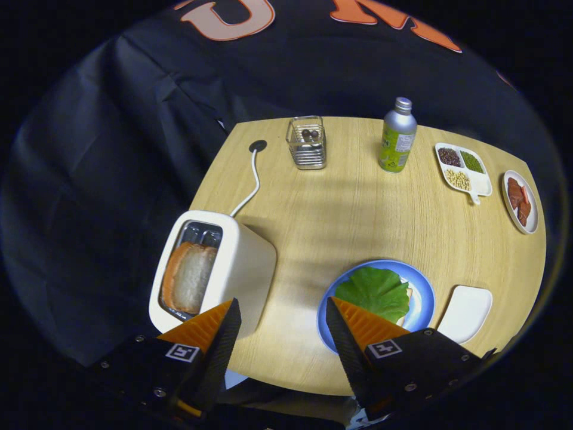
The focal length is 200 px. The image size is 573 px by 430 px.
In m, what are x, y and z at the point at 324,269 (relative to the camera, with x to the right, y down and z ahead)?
(0.069, 0.113, 0.337)

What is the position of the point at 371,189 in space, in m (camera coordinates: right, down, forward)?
(0.180, -0.064, 0.385)

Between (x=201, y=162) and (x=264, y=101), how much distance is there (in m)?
0.441

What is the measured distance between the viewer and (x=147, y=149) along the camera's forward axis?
0.618 m

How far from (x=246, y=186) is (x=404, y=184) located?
0.373m

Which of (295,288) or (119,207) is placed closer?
(295,288)

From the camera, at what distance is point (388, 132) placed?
0.289 m

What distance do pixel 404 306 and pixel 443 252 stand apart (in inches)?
5.74

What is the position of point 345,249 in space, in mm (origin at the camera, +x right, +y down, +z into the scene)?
(109, 73, 343)

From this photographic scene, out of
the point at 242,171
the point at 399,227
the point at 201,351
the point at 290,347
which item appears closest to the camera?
the point at 201,351

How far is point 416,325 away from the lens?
0.739 feet

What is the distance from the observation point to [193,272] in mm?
199

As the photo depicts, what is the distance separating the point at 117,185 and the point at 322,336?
808 mm

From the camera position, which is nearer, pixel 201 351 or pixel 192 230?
pixel 201 351

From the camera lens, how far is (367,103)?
48.9 centimetres

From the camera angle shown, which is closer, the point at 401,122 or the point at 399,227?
the point at 401,122

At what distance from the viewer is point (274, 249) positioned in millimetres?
358

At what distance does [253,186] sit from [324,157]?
0.611ft

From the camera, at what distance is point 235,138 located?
595mm

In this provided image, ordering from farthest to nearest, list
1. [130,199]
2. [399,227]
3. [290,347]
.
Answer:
[130,199] > [399,227] > [290,347]

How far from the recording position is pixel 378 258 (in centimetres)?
31.8

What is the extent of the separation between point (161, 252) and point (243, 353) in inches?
24.35

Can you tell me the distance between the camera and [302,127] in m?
0.411
